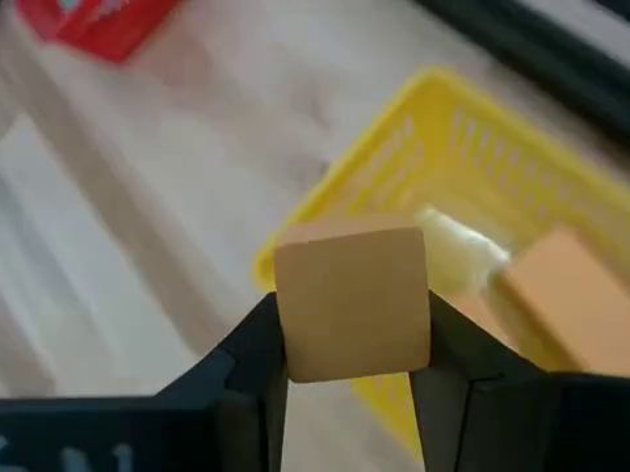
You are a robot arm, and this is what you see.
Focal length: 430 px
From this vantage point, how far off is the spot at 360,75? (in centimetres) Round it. 24
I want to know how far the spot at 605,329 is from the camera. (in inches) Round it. 6
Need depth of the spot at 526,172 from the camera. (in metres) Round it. 0.18
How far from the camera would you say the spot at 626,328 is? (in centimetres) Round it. 15
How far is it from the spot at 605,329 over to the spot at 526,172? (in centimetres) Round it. 7
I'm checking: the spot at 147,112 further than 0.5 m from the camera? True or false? False
